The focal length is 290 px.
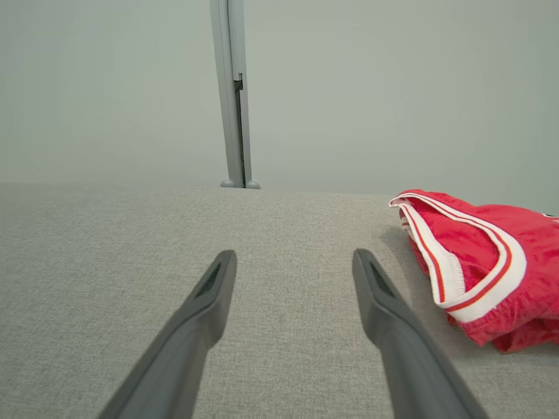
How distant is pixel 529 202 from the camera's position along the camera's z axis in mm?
752

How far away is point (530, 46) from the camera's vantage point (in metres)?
0.58

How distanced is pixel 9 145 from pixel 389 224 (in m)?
1.02

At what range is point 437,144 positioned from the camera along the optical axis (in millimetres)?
702

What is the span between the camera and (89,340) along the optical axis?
212 mm

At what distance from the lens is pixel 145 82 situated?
69.0cm

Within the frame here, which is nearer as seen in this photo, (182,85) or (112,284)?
(112,284)

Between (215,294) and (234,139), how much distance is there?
27.43 inches

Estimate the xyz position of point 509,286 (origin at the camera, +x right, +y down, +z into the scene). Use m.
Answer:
(0.160, 0.054, 0.193)

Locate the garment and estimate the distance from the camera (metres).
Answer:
(545,280), 0.194 metres

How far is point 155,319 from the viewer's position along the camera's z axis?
227 mm

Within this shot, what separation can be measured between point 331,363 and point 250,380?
0.182ft

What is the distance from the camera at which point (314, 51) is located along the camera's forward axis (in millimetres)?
626

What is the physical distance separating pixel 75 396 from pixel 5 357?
0.07 metres

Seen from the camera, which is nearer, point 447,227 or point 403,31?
point 447,227

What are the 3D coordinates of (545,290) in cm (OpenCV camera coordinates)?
(18.4, 5.6, 18.8)

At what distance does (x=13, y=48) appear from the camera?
0.67m

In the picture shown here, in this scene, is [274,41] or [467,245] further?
[274,41]
